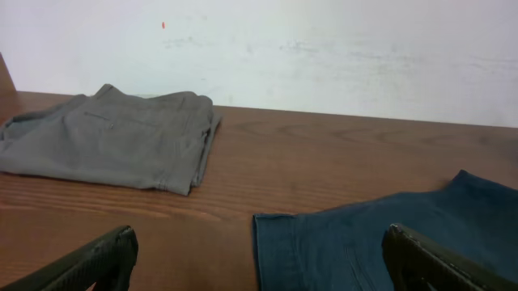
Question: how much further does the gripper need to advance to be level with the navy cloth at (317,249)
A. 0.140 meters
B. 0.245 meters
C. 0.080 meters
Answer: A

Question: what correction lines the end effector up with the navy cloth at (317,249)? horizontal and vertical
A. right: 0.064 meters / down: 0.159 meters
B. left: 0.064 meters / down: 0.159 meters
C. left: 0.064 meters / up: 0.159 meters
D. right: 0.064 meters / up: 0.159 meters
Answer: A

